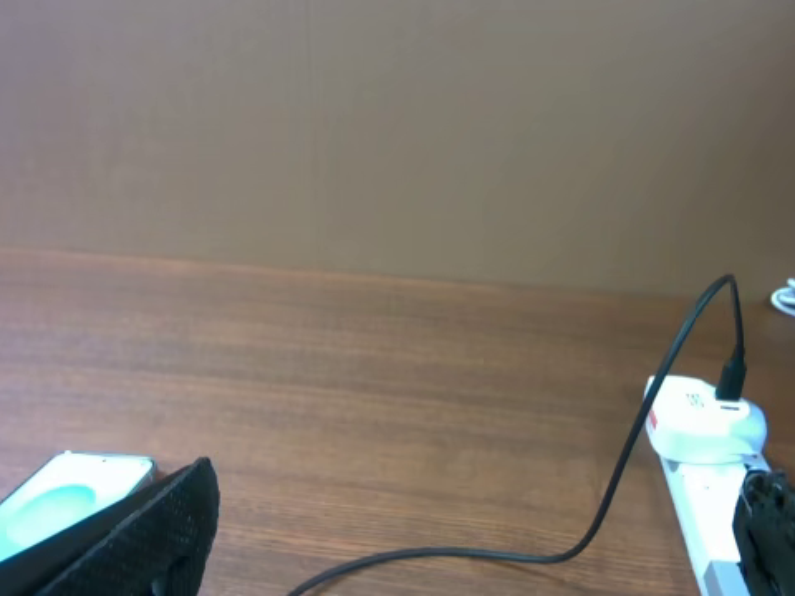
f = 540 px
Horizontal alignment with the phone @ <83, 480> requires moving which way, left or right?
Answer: Left!
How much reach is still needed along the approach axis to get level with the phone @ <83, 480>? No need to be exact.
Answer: Close to 17 cm.
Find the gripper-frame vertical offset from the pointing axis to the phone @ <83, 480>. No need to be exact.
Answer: Shift 16 cm down.
